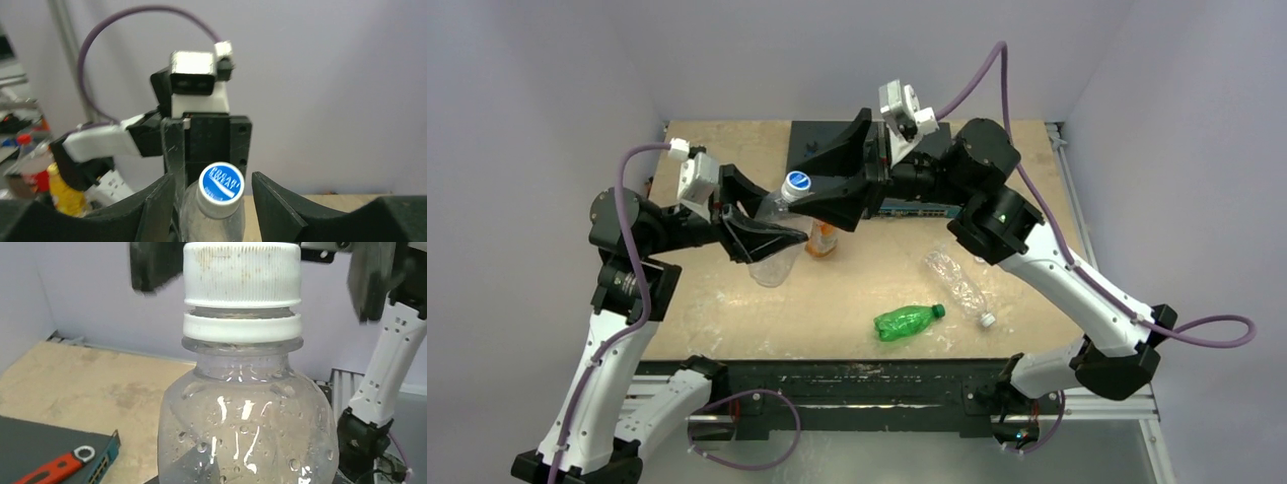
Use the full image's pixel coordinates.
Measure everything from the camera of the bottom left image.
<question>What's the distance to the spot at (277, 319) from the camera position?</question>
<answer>3.6 inches</answer>
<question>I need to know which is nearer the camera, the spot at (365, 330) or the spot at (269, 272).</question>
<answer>the spot at (269, 272)</answer>
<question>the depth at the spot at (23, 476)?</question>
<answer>24.9 inches</answer>
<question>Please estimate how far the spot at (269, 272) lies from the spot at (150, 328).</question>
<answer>35.5 inches</answer>
